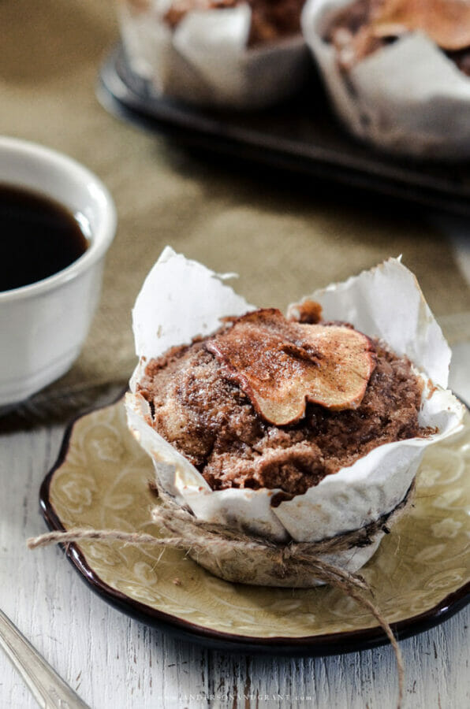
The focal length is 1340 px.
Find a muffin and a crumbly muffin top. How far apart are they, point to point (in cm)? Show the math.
Muffin: at (287, 409), depth ≈ 35.0 cm
Crumbly muffin top: at (261, 442), depth ≈ 34.9 cm
Gap across the image ≈ 1.1 cm
Depth gap = 35.0 - 34.9 = 0.1 cm
Distance = √(gap across the image² + depth gap²) = √(1.1² + 0.1²) = 1.1 cm
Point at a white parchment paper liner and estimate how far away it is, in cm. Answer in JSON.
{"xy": [339, 492], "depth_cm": 33.6}
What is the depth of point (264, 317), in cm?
38.6
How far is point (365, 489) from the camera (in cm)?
34.0
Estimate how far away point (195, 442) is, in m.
0.354
